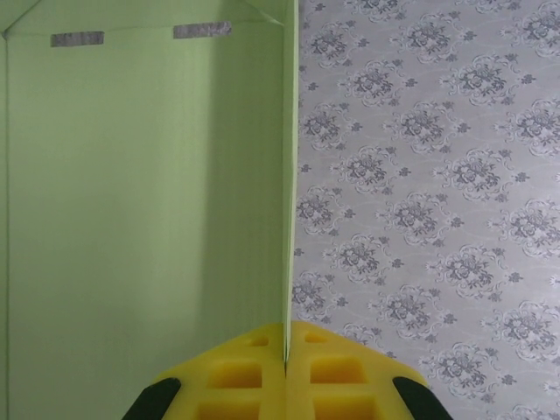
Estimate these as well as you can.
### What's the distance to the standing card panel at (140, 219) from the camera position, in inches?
around 5.3 in

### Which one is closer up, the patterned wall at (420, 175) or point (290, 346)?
point (290, 346)

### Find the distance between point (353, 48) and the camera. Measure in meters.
around 0.464 m

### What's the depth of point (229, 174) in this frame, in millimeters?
around 131 mm

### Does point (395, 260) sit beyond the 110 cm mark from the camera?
no

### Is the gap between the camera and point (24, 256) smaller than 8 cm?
no

